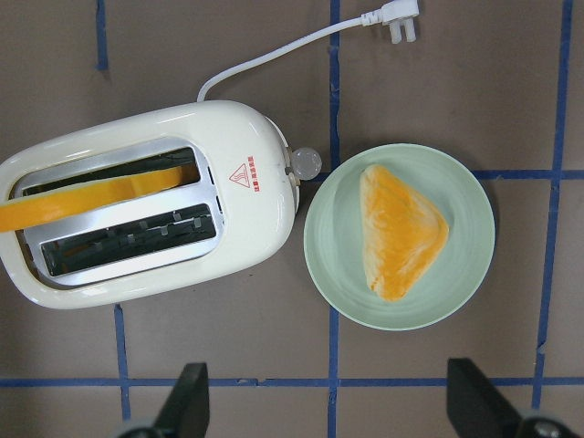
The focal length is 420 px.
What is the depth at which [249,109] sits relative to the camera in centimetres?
30.1

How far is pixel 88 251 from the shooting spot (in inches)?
13.13

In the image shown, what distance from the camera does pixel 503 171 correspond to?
447mm

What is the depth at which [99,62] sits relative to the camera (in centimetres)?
44.1

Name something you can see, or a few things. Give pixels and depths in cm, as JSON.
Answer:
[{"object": "toaster", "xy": [246, 246], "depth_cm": 30.5}]

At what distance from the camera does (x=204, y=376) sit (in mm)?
141

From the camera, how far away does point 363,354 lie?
48.2 cm

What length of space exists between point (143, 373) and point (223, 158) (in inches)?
12.63

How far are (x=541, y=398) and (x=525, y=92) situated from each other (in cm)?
34.3

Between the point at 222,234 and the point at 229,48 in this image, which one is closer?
the point at 222,234

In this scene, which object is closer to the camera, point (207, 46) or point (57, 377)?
point (207, 46)

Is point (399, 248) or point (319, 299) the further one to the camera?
point (319, 299)

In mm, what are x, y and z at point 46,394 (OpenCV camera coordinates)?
(-291, 207, 498)

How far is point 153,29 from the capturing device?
1.427 ft

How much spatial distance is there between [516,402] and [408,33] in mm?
425

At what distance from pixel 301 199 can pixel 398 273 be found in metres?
0.126

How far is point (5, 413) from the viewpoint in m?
0.503

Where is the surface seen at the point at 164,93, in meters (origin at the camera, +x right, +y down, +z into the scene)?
(-0.135, -0.131, 0.444)
